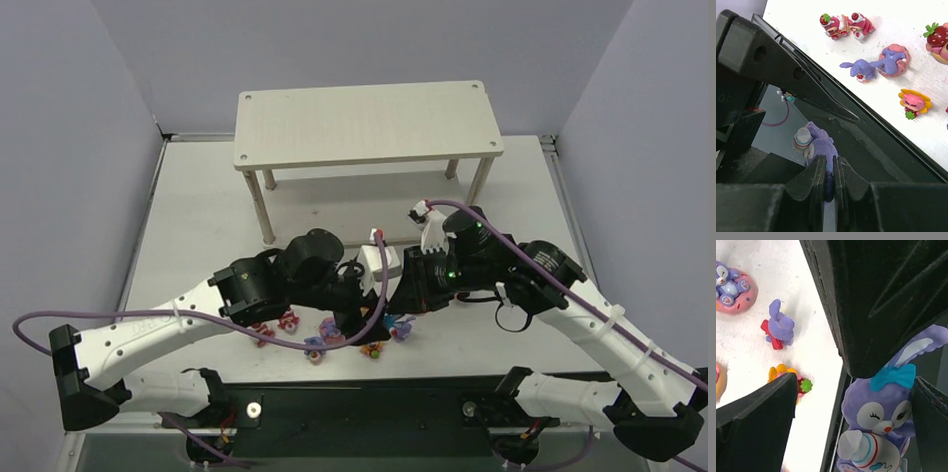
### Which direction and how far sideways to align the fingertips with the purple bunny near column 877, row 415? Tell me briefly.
Should be 1.3 cm to the right.

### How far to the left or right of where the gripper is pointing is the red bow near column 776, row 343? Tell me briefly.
Looks like 10.7 cm to the left.

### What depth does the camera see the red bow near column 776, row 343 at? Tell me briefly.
The depth is 34.9 cm.

